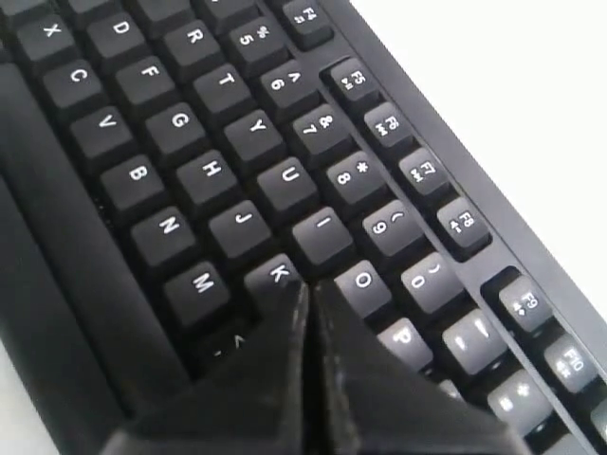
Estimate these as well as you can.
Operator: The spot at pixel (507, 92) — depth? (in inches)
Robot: around 7.3 in
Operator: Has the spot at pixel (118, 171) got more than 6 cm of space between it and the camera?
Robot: yes
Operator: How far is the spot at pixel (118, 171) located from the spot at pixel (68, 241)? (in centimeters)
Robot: around 2.4 cm
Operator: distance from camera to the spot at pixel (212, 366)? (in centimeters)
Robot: around 12.3 cm
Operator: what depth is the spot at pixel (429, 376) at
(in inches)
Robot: around 5.0 in
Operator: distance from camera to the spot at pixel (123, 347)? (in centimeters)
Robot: around 12.4 cm
